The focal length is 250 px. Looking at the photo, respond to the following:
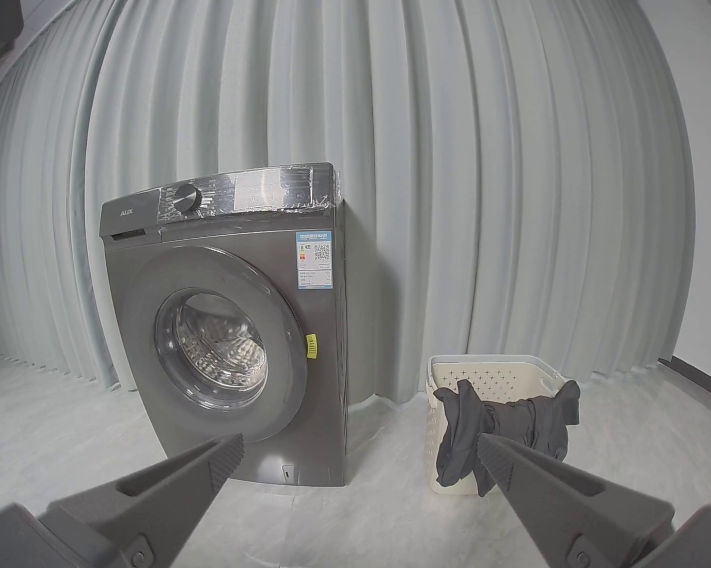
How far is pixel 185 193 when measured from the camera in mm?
438

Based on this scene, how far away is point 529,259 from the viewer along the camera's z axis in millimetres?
928

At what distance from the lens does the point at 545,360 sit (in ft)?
3.29

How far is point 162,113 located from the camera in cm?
79.5

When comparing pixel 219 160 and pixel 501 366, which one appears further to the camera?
pixel 219 160

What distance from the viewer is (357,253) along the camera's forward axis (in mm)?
893

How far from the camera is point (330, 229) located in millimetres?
468

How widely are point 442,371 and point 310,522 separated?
580 mm

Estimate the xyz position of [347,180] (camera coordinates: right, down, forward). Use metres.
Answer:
(-0.026, -0.354, 0.835)

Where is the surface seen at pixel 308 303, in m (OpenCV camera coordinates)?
(-0.094, 0.037, 0.491)

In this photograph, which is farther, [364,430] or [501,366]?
[364,430]

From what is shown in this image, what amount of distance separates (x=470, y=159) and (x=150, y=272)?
1004 mm

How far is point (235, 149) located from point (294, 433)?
3.249 ft

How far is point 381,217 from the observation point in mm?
934

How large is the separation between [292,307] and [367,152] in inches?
25.77

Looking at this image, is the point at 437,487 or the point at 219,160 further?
the point at 219,160

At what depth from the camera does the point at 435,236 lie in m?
0.95

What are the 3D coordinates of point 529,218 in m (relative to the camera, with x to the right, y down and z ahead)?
(0.714, -0.284, 0.908)

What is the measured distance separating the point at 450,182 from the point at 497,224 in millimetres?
242

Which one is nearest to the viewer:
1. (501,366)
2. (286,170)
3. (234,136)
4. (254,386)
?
(286,170)

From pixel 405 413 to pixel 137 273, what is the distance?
102.4 centimetres

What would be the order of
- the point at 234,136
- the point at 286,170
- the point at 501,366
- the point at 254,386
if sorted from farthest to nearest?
the point at 234,136 → the point at 501,366 → the point at 254,386 → the point at 286,170

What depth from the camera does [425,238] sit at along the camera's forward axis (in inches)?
36.76
